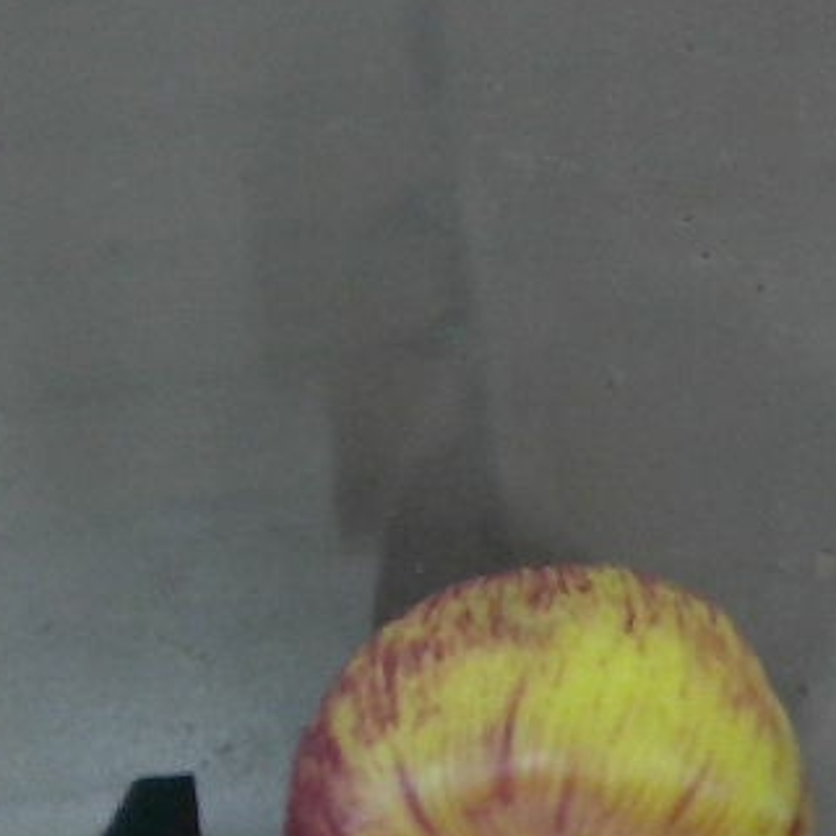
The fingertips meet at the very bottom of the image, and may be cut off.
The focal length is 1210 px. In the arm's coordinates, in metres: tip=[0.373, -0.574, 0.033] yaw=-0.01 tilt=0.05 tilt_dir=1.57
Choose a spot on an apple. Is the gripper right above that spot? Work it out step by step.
Apple: pixel (550, 795)
Spot straight below the gripper: (561, 803)
Error right in the picture ≈ -0.003 m
Error up in the picture ≈ 0.015 m
Picture right, in the arm's axes = (cos(yaw), sin(yaw)) = (cos(-0.01), sin(-0.01)) = (1.000, -0.010)
Picture up, in the arm's axes = (-sin(yaw), cos(yaw)) = (0.010, 1.000)
Move = error right · picture right + error up · picture up = -0.003 · (1.000, -0.010) + 0.015 · (0.010, 1.000) = (-0.003, 0.015) m
Target = tip + move = (0.373, -0.574) + (-0.003, 0.015) = (0.370, -0.559) m
Distance to move = √((-0.003)² + 0.015²) = 0.015 m
Lined up (within 0.02 m)? 0.015 < 0.02, so yes
